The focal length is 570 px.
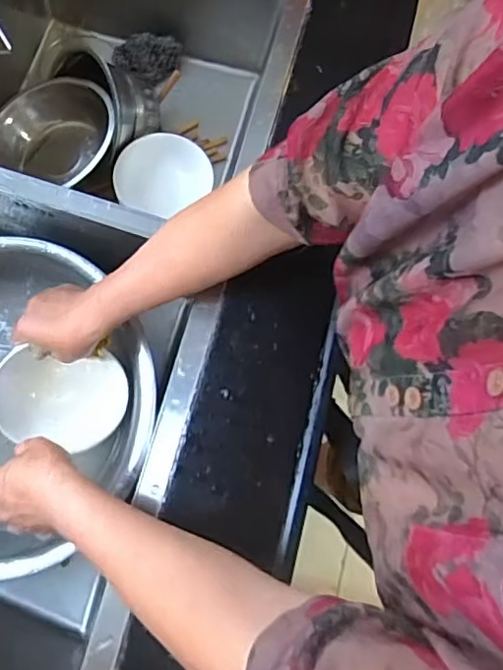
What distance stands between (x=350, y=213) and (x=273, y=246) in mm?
94

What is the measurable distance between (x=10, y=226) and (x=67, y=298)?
18.5 cm

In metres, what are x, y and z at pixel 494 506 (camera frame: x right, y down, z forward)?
(0.105, 0.072, 0.324)

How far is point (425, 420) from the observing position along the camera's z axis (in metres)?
0.363

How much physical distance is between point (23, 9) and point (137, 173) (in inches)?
12.57

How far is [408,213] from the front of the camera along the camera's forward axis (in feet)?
1.030

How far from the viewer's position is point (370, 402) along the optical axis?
1.328 ft

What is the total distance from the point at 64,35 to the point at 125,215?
40.4 centimetres

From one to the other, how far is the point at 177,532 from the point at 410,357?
21.2 centimetres

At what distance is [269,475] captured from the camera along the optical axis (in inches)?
21.10

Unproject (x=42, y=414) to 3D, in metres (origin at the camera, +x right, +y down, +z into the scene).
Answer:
(-0.242, 0.088, 0.652)

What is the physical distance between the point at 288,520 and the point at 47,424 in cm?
28.7

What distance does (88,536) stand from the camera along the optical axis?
448mm

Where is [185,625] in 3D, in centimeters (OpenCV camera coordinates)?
(-4.7, 16.6, 38.9)

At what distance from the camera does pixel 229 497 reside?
525mm

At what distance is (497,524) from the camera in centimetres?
32.0

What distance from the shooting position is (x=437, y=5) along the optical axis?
2.446 ft

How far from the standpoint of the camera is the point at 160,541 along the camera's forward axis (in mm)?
428
